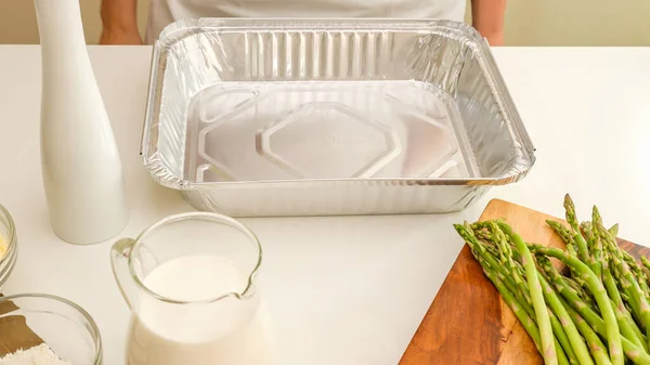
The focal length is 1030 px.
Q: How much further away from here is the disposable aluminum baking pan seen at 330,116 than the pitcher handle seen at 122,268? (in centimeters) Roughly is fine.
A: 31
Q: How far does the asparagus spear seen at 575,230 lie from the point of view of this shot? (in centimeters) Roughly is fine.
A: 77
Q: What's the depth to the spot at pixel 196,158? (in centimeters) Roughly is fine.
A: 87
Q: Tell me the distance from the camera to the spot at pixel 481,152. (in centimeters) Roughly is fine.
A: 89
Q: Nearer to camera: the spot at pixel 311,265, or the spot at pixel 244,44?
A: spot at pixel 311,265
